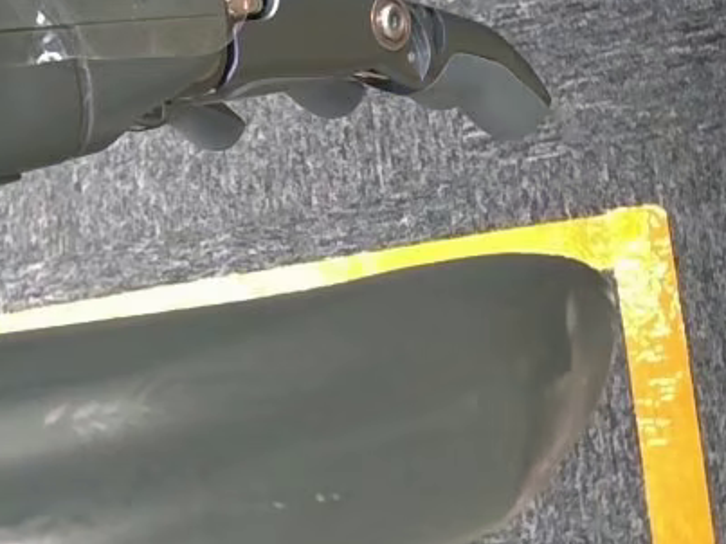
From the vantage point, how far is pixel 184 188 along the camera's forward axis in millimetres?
805

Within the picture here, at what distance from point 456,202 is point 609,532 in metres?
0.326

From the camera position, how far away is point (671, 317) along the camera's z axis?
684mm

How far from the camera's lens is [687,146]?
69.8 cm

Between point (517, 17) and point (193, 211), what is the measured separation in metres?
0.368

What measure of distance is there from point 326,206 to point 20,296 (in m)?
0.357

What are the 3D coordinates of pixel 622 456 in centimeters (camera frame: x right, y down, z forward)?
(22.6, 16.2, 68.0)

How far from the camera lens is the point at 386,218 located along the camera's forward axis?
29.67 inches

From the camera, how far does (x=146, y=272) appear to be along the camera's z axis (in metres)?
0.802

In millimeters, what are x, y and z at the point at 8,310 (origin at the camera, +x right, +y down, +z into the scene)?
(-391, 43, 833)

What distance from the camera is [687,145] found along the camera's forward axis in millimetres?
698

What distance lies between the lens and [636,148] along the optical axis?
70.8 cm

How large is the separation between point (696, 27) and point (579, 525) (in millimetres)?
450

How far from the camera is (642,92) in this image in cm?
71.3

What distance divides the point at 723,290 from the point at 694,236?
5.2 centimetres

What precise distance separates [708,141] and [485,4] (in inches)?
9.46

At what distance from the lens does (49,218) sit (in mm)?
836

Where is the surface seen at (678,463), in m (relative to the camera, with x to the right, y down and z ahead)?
(0.269, 0.165, 0.668)
